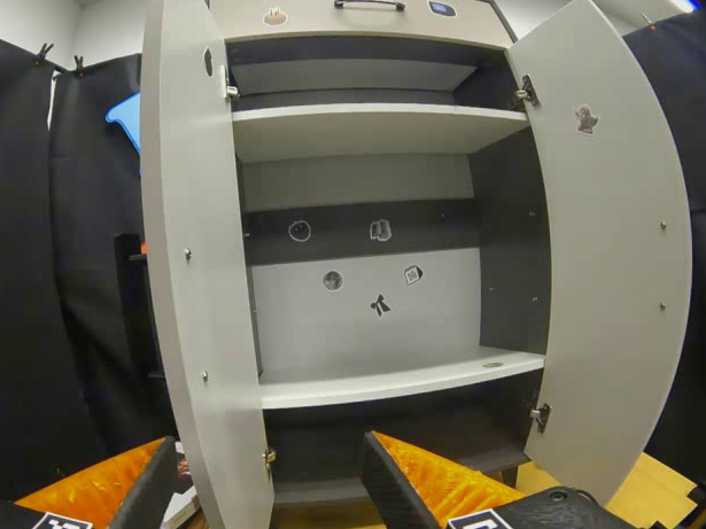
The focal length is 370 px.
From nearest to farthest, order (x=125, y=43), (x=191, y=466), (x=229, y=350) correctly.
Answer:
(x=191, y=466), (x=229, y=350), (x=125, y=43)

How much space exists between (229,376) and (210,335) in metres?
0.062

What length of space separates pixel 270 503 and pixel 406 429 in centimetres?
31.2

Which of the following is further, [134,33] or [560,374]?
[134,33]

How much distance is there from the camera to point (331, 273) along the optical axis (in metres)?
0.695

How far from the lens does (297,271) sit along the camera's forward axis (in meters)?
0.684

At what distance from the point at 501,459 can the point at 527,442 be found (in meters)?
0.054

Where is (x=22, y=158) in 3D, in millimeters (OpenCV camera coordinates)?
(-768, -314, 576)

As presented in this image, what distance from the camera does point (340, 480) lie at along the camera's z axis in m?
0.468

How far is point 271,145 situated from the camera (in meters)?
0.553

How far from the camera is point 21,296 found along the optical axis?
56.7 centimetres

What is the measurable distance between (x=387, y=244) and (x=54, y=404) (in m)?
0.884

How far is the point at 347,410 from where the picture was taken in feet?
2.220

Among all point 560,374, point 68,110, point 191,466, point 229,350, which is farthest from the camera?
point 68,110

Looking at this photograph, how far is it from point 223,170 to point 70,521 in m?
0.353

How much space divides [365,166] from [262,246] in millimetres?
268

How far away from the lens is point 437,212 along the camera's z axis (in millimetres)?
728

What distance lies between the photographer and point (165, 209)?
0.181 meters

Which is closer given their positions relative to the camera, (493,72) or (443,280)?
(493,72)

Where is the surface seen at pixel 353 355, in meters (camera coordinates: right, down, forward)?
(0.004, 0.203, 0.709)

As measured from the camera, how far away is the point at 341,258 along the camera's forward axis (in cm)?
69.7

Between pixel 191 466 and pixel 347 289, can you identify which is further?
pixel 347 289

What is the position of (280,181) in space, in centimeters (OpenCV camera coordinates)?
(-13.3, -18.0, 67.2)
